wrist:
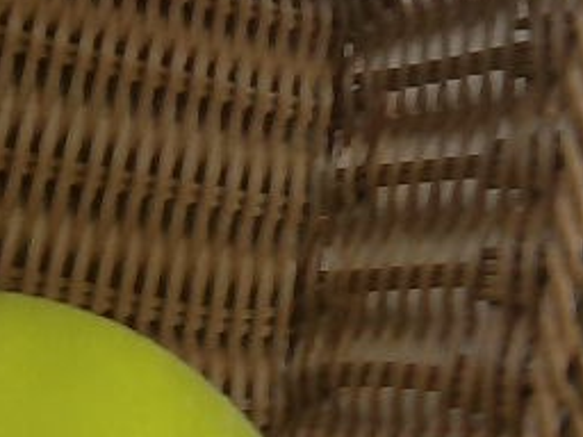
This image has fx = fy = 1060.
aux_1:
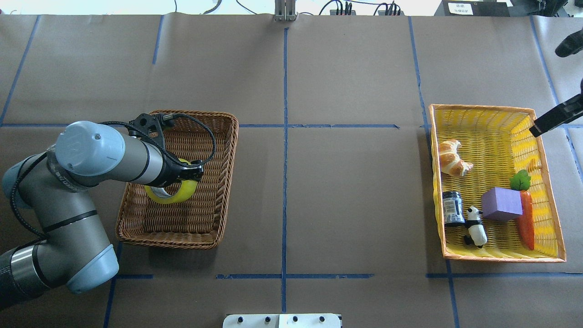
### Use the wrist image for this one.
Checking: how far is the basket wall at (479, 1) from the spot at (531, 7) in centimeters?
1.4

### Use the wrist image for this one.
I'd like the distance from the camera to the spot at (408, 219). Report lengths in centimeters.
23.5

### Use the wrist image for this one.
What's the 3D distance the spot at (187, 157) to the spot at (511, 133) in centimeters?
7.0

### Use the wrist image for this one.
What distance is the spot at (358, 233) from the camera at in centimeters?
24.5

